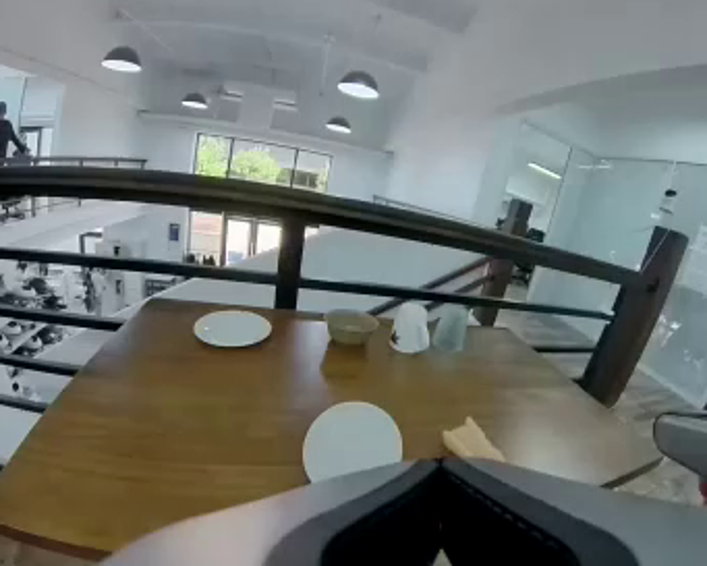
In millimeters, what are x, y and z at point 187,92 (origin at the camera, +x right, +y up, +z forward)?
(-2732, 3008, 4615)

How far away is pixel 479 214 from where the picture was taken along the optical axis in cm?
342.7

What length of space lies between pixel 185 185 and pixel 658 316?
2.184 m

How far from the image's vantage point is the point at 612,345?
3.970ft

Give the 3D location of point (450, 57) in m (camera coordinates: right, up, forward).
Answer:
(1.116, 3.027, 3.578)

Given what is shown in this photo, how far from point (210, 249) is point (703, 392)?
21.908 feet

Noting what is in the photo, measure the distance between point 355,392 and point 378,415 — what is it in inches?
3.10

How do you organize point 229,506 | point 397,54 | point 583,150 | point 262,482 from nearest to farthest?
1. point 229,506
2. point 262,482
3. point 583,150
4. point 397,54

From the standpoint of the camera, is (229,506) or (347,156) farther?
(347,156)

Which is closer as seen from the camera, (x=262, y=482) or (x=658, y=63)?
(x=262, y=482)

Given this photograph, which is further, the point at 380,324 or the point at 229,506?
the point at 380,324

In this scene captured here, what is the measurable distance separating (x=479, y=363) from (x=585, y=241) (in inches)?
161.08

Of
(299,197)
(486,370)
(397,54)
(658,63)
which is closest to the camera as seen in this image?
(486,370)

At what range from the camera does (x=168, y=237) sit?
4579 mm

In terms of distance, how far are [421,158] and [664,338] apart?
4133 millimetres

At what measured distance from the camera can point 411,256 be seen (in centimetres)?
242.5

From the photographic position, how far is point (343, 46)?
12.741 feet

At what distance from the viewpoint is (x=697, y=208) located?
2177 millimetres

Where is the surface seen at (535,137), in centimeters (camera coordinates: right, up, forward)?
(221.7, 193.9, 340.1)

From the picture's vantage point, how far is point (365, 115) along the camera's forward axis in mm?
5333

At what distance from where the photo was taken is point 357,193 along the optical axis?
5718 millimetres

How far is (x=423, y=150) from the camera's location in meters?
4.517

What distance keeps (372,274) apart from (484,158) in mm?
2091
